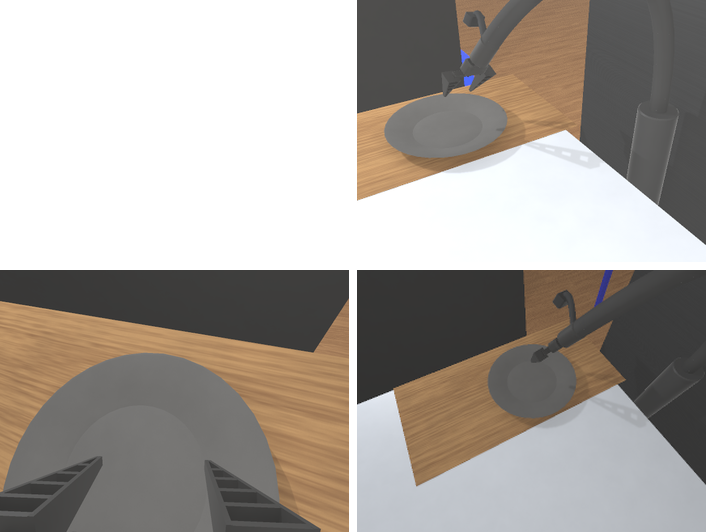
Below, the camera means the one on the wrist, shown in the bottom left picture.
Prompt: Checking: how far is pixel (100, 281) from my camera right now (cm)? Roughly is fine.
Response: 75 cm

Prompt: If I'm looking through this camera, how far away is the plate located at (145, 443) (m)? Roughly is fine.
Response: 0.22 m

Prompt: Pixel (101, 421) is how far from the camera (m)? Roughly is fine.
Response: 0.24 m

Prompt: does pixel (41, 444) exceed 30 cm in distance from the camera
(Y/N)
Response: N

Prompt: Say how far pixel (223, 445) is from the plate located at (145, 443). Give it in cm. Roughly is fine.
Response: 8 cm

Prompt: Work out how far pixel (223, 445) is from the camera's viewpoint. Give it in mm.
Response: 191 mm

